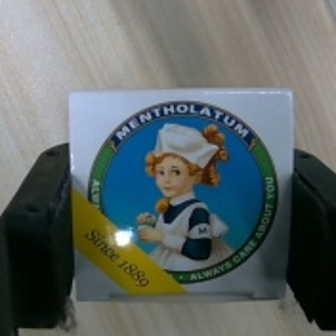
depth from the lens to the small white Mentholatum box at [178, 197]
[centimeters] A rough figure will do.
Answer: approximately 8 cm
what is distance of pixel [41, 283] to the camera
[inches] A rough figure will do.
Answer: approximately 3 in
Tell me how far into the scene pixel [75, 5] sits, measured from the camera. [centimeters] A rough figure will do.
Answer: approximately 14 cm
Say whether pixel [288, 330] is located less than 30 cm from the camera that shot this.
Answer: yes
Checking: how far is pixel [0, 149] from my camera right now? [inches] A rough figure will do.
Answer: approximately 6 in
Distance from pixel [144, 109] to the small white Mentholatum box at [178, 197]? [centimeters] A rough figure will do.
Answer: approximately 2 cm
